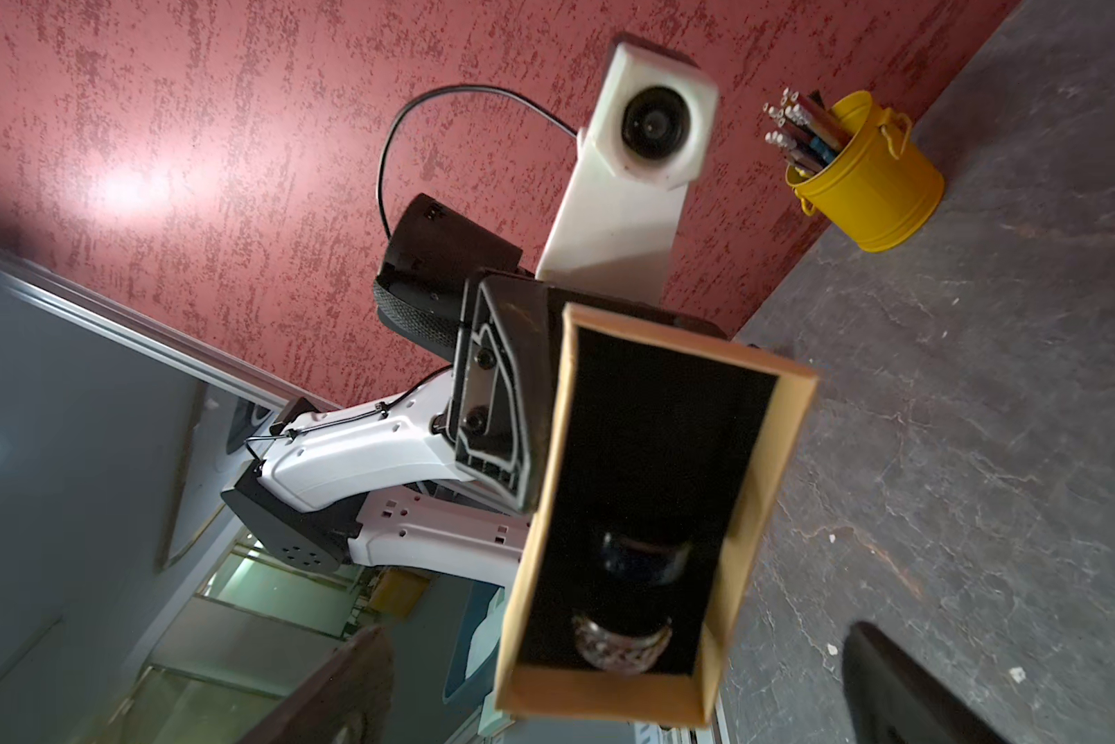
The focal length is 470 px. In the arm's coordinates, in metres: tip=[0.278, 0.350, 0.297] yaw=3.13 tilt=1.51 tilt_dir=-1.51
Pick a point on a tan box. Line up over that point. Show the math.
Tan box: at (522, 685)
Spot straight below the gripper: (671, 682)
Gap right in the picture ≈ -0.016 m
Gap up in the picture ≈ -0.002 m
Picture right, in the arm's axes = (cos(yaw), sin(yaw)) = (cos(3.13), sin(3.13)) = (-1.000, 0.012)
Picture up, in the arm's axes = (-sin(yaw), cos(yaw)) = (-0.012, -1.000)
Move = gap right × picture right + gap up × picture up = -0.016 × (-1.000, 0.012) + (-0.002) × (-0.012, -1.000) = (0.016, 0.002) m
Target = tip + move = (0.278, 0.350) + (0.016, 0.002) = (0.294, 0.352) m
Distance to move = √(0.016² + 0.002²) = 0.016 m
Lined up already (within 0.02 m)? 0.016 < 0.02, so yes
